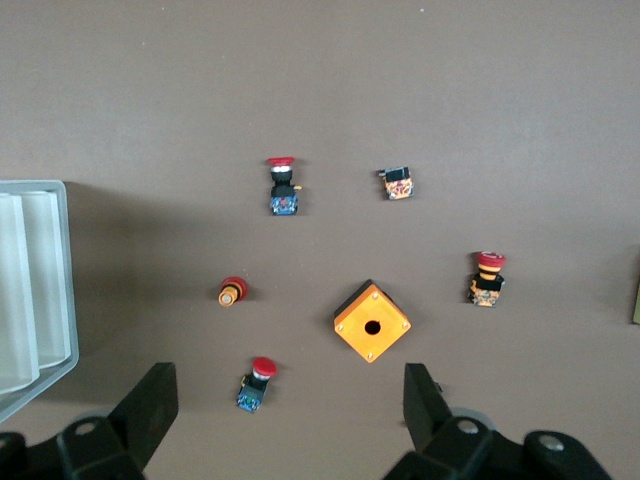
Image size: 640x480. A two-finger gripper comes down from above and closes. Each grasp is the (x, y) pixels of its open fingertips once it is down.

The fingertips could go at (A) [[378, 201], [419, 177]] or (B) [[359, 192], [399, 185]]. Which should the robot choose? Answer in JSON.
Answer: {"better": "A", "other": "finger_hits_object"}

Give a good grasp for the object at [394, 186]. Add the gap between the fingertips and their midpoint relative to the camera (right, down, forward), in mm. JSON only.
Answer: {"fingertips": [[376, 186], [416, 178]], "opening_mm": 56, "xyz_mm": [102, -86, 538]}

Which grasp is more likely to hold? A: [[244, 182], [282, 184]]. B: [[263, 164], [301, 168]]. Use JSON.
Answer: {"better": "B", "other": "finger_hits_object"}

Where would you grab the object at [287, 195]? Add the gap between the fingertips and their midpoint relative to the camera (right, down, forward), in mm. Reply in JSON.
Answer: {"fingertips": [[265, 186], [303, 184]], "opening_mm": 53, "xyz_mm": [-53, -81, 541]}

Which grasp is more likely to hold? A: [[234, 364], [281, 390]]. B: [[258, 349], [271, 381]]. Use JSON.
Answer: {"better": "A", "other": "slips"}

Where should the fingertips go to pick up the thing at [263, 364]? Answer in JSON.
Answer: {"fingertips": [[238, 373], [272, 388]]}

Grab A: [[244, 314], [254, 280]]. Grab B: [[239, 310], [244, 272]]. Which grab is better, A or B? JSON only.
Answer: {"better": "B", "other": "misses"}

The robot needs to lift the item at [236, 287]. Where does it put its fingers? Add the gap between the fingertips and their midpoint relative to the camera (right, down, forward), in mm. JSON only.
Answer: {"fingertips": [[228, 272], [240, 308]], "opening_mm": 56, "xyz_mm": [-128, 67, 562]}

